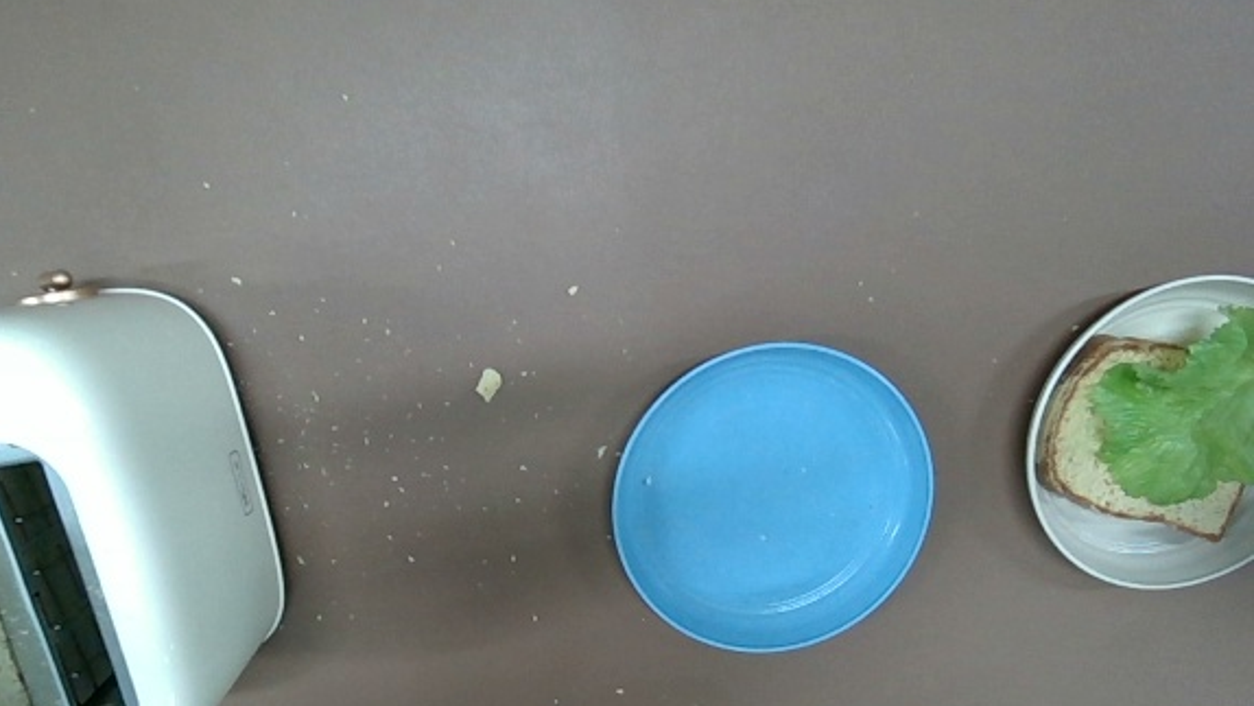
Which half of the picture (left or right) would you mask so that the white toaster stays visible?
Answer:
Right
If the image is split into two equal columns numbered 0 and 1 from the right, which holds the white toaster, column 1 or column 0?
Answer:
Column 1
